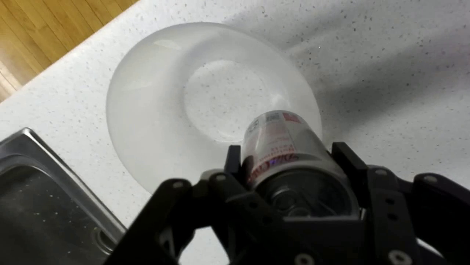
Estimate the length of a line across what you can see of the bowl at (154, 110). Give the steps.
Real span: about 19.5 cm
Edges: (108, 130), (293, 64)
Span in pixels = sqrt((293 - 108)^2 + (130 - 64)^2) = 196 px
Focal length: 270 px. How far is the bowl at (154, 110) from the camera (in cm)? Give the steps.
Depth = focal length * real span / span in pixels = 270 * 19.5 / 196 = 26.9 cm
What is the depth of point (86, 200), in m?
0.414
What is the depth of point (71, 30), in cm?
121.7
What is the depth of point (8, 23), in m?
1.234
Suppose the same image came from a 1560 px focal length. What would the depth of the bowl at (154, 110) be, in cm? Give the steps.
Depth = focal length * real span / span in pixels = 1560 * 19.5 / 196 = 155.2 cm
